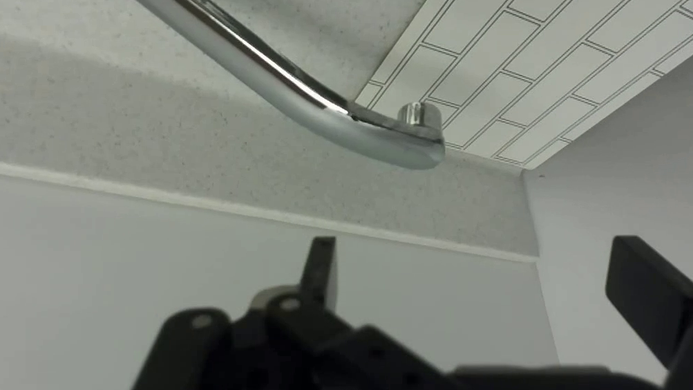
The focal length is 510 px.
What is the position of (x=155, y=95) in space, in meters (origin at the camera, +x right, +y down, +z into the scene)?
(-0.139, -0.073, 0.377)

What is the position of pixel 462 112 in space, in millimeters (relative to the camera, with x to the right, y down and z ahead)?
(101, -72, 435)

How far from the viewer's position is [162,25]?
1.141 ft

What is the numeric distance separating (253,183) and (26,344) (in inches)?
6.57

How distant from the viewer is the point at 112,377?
0.994 ft

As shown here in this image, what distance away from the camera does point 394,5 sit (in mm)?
335

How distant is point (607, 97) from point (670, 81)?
0.068 metres

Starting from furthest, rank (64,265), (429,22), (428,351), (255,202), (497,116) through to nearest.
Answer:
(497,116), (428,351), (255,202), (429,22), (64,265)

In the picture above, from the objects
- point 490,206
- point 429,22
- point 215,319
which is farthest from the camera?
point 490,206

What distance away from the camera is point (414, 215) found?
0.435 meters

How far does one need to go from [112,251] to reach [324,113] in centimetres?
19.6

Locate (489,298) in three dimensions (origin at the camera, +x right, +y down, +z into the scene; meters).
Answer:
(0.128, 0.093, 0.450)

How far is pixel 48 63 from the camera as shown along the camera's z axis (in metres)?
0.354

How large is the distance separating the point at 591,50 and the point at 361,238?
0.751 ft

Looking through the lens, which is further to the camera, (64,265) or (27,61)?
(27,61)

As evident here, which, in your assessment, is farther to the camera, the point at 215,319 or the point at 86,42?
the point at 86,42

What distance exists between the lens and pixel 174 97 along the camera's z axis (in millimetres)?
383

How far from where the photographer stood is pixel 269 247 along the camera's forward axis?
0.377m

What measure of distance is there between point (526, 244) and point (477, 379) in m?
0.424

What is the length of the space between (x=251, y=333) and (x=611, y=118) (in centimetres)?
46.0

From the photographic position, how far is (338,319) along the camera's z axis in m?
0.111

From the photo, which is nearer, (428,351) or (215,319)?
(215,319)

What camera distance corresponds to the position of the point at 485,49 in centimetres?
37.0
